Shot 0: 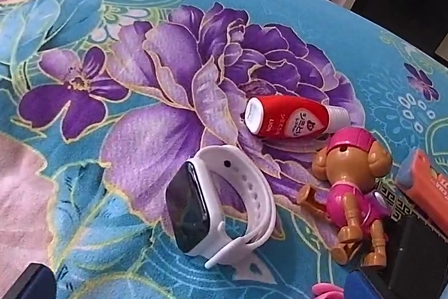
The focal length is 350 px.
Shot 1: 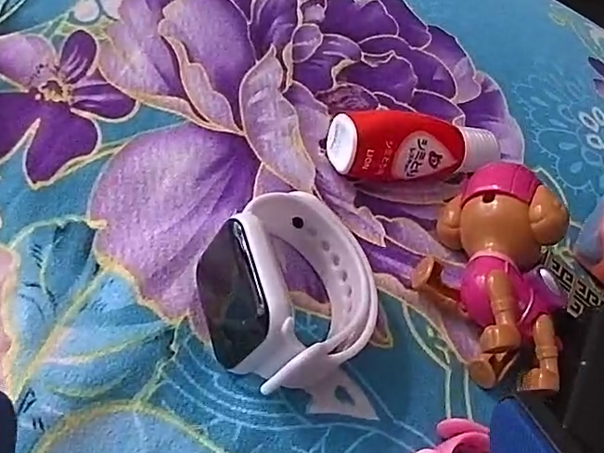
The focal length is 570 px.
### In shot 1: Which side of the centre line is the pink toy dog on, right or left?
right

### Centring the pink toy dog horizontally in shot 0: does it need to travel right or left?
left

